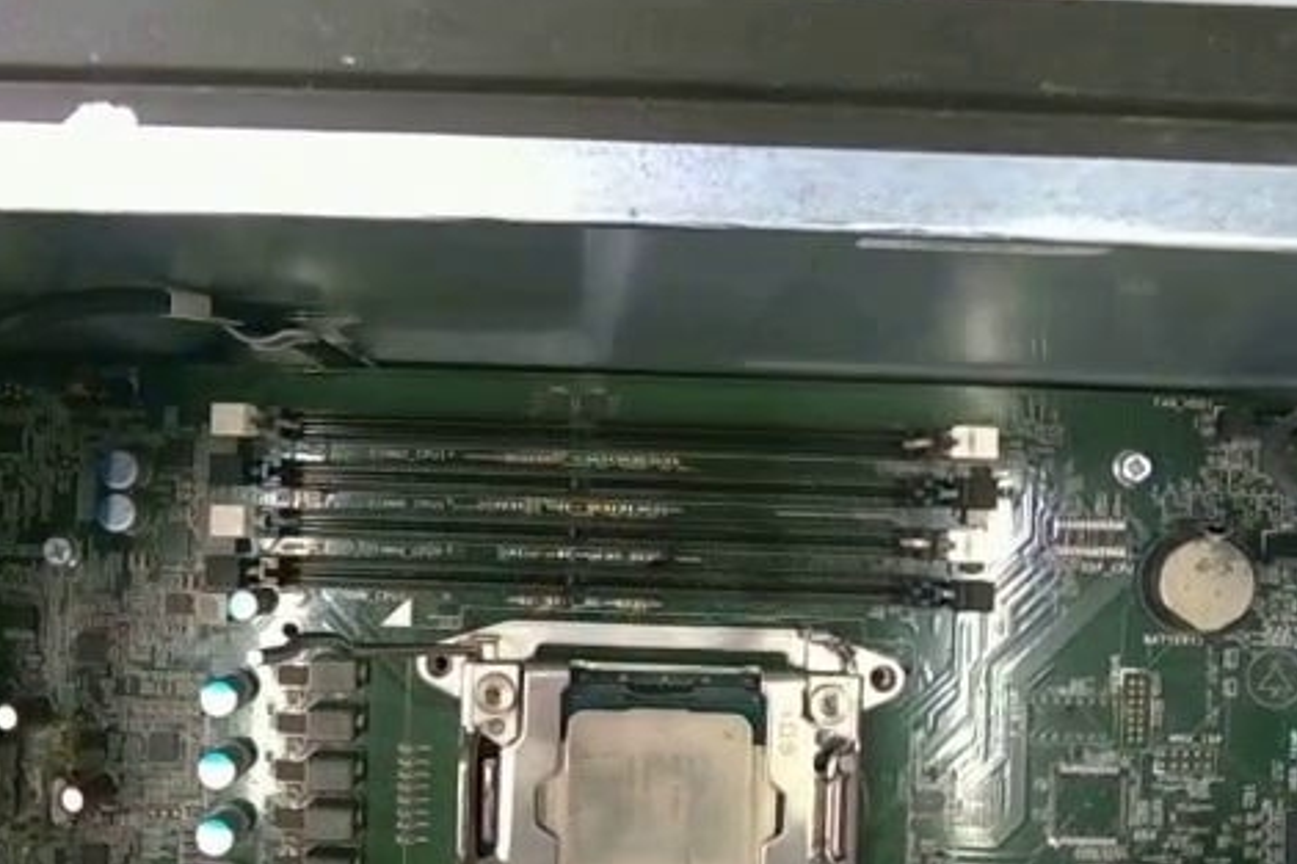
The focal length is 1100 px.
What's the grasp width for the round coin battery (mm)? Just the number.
24
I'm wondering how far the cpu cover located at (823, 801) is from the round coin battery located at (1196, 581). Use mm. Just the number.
90
